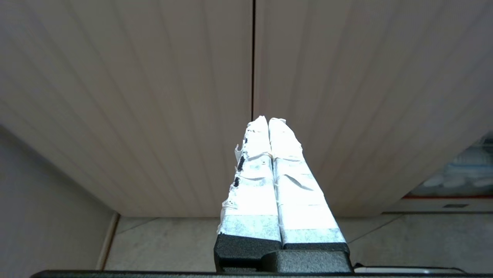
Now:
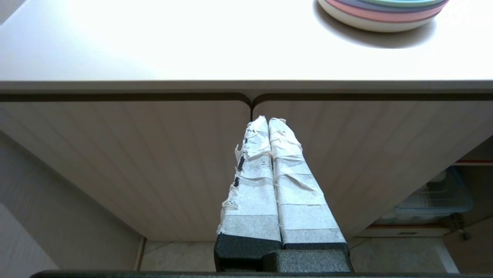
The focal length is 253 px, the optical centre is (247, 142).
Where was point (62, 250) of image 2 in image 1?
out of view
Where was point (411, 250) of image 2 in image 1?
[457, 229]
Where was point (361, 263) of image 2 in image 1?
[394, 246]
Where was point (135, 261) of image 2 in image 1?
[104, 243]
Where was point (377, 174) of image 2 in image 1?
[469, 63]
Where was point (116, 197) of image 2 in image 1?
[47, 130]
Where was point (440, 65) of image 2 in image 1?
out of view
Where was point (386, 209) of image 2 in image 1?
[448, 154]
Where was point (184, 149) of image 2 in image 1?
out of view
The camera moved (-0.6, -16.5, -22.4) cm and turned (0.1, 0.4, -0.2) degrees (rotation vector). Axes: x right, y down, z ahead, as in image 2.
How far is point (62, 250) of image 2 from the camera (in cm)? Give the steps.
Same point in image 1: out of view, so can't triangulate
Depth by eye ≈ 62.3 cm
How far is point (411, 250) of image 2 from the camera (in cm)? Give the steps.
Same point in image 1: (457, 229)
Lens distortion: small
Corrected for the turn = (457, 229) rotated by (-0.1, -0.4, 0.2) degrees = (454, 230)
Shift in x = 454 - 411 = 43 px
Pixels from centre = 454 - 247 = 207 px
Depth = (focal length * move right - pixels from centre * move ahead) / shift = (253 * (-0.6) - 207 * (-22.4)) / 43 = (-151.8 - (-4636.8)) / 43 = 4485 / 43 = 104.3 cm
